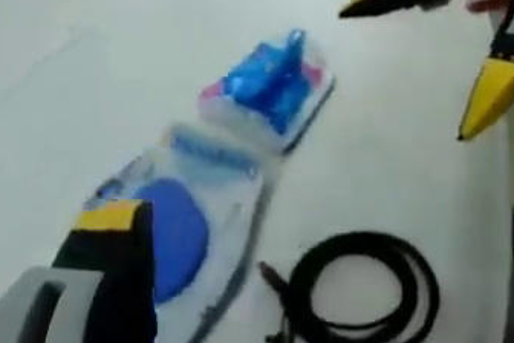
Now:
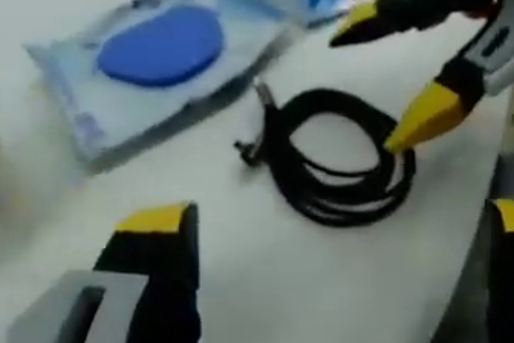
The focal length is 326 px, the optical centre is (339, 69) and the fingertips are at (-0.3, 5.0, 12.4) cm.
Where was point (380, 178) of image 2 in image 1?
[405, 311]
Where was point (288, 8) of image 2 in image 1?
[255, 147]
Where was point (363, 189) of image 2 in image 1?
[391, 329]
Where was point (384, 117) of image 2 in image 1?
[393, 240]
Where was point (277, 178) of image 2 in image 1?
out of view
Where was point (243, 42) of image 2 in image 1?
[227, 216]
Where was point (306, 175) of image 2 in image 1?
[338, 337]
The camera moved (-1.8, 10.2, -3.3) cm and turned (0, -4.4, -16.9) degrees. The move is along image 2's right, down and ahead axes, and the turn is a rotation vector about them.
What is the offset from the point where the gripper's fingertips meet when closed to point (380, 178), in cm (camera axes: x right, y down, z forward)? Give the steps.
Match in image 1: (405, 311)
Lens distortion: too large to triangulate
Estimated depth ≈ 20.7 cm
Right of the camera ≈ 2.7 cm
Down from the camera ≈ 7.2 cm
Offset = (right, down, depth) - fingertips = (2.7, 7.2, 20.7) - (-0.3, 5.0, 12.4) = (3.0, 2.2, 8.3) cm
Would the fingertips close on that exact spot? no
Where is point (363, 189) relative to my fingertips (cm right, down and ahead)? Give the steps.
Match in image 1: (391, 329)
Lens distortion: too large to triangulate
Estimated depth ≈ 19.7 cm
Right of the camera ≈ 1.5 cm
Down from the camera ≈ 7.6 cm
Offset = (right, down, depth) - fingertips = (1.5, 7.6, 19.7) - (-0.3, 5.0, 12.4) = (1.8, 2.6, 7.3) cm
Would the fingertips close on that exact spot? no
